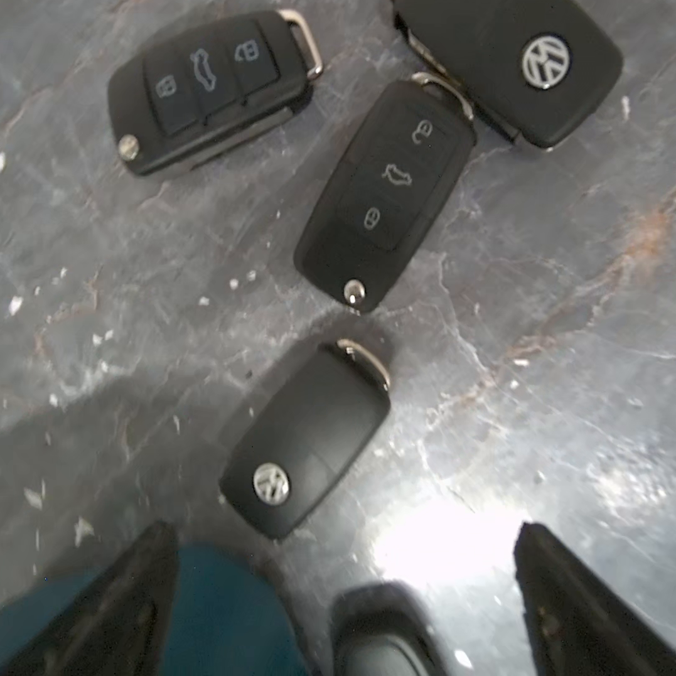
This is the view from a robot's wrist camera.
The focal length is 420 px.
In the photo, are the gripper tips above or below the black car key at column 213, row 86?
Below.
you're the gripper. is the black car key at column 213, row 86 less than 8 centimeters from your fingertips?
Nope.
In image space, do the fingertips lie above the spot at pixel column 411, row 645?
Yep.
